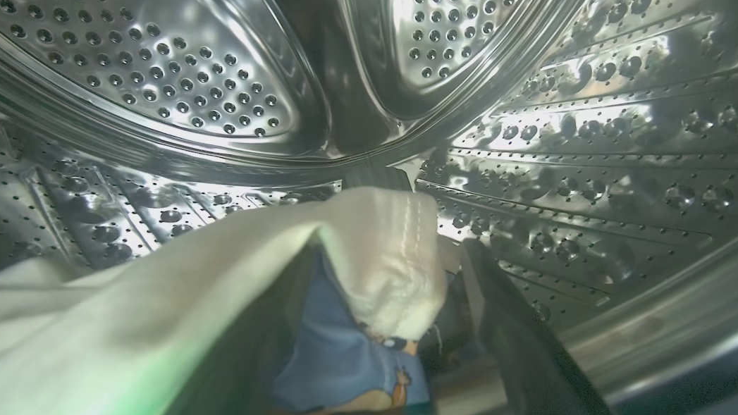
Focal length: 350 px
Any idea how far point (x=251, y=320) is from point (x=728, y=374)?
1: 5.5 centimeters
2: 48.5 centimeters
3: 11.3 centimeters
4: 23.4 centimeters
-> 3
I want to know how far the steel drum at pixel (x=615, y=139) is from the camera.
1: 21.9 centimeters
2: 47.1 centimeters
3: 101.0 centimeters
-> 1
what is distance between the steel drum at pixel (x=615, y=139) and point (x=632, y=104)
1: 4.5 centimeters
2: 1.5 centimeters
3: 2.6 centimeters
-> 3
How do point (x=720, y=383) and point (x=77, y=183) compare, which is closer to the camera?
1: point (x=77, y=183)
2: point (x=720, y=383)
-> 2
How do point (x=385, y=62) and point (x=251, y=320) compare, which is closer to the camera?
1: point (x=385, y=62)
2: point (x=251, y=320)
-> 2
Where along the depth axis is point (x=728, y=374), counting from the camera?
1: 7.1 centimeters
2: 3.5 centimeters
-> 1
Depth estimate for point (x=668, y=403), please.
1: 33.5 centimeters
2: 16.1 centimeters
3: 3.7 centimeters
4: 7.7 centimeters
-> 4
